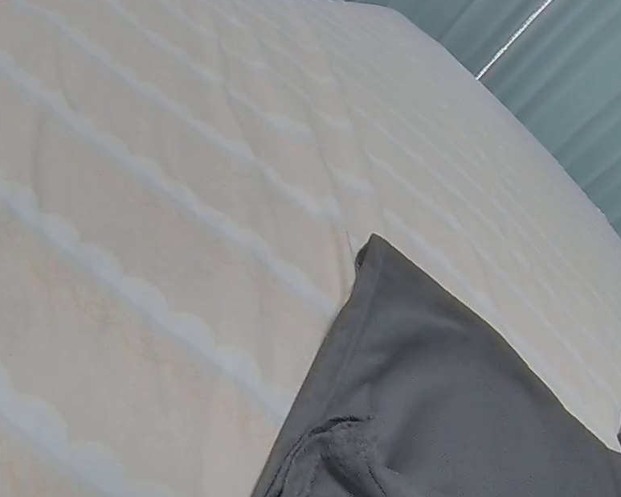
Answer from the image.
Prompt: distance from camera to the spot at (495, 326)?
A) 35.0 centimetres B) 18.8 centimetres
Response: A

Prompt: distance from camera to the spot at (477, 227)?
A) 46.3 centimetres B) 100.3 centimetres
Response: A

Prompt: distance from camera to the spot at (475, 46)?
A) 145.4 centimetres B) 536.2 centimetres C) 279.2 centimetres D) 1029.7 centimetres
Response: A

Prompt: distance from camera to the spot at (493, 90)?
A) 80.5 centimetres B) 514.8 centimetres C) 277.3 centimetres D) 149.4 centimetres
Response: D

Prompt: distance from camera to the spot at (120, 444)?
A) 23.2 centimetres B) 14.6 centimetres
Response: B

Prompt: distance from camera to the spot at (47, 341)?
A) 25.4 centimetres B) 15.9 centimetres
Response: B

